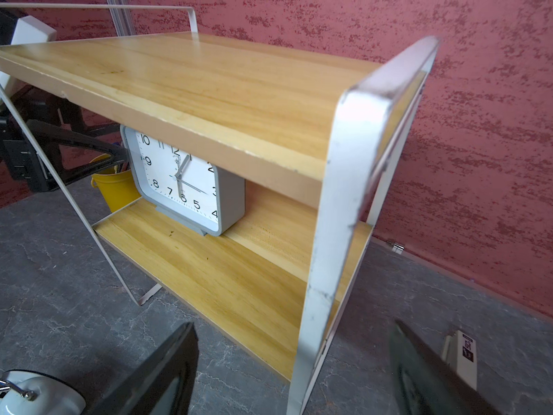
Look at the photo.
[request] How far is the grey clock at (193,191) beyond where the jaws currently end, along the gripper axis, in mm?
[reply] 188 mm
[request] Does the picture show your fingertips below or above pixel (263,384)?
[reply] above
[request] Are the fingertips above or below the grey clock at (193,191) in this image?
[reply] below
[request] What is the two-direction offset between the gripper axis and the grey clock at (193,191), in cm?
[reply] left by 11.5 cm, down by 2.3 cm
